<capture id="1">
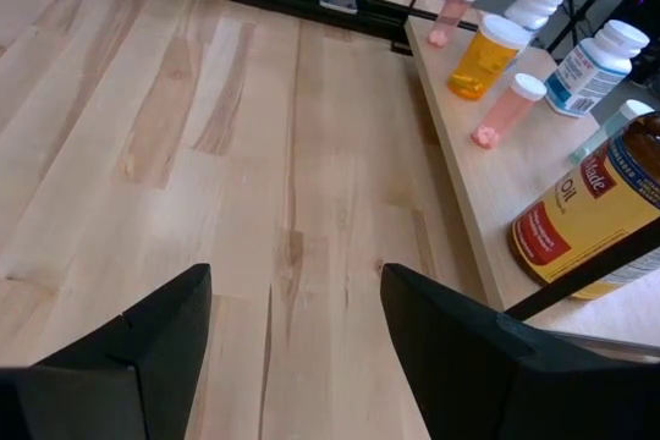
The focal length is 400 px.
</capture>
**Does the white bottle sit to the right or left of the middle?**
Right

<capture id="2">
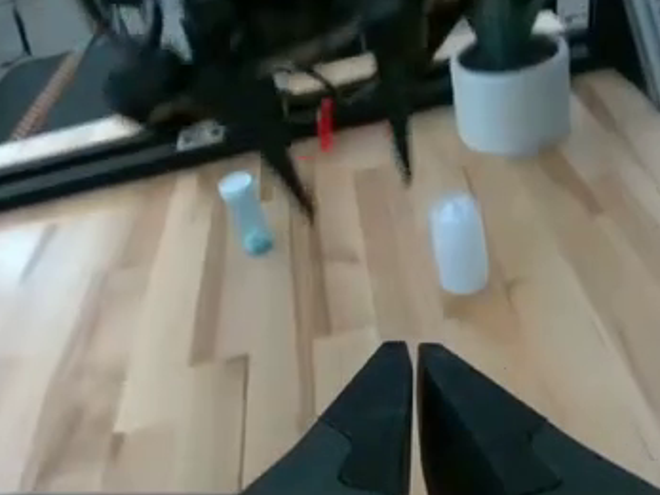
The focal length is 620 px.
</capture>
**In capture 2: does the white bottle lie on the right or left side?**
Right

